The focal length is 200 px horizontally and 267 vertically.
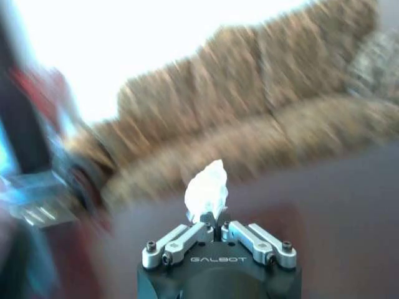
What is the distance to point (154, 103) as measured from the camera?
1710 millimetres

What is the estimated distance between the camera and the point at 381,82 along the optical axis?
1.067 metres

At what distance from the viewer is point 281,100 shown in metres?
1.478

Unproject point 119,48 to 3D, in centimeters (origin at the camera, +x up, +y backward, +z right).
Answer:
(77.4, -199.2, -81.5)

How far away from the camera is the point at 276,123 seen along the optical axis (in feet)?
4.189

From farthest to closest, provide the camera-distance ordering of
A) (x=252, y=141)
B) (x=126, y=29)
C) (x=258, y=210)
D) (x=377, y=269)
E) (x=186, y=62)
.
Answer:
(x=126, y=29), (x=186, y=62), (x=252, y=141), (x=258, y=210), (x=377, y=269)

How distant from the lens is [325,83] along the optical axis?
140.1 centimetres

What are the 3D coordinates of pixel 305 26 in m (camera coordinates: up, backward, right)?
(0.660, -1.403, 0.724)

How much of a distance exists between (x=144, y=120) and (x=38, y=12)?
1.501 m

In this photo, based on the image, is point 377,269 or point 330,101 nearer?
point 377,269

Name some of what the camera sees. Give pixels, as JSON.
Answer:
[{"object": "white paper wad", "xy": [207, 188]}]

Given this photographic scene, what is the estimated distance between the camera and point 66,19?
6.651 feet

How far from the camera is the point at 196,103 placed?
5.434ft

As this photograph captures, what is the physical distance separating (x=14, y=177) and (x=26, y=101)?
0.635 metres

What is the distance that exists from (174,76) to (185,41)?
36.7cm

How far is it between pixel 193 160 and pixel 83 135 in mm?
811

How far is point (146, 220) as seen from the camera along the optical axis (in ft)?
2.062

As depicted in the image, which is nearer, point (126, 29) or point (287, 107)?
point (287, 107)
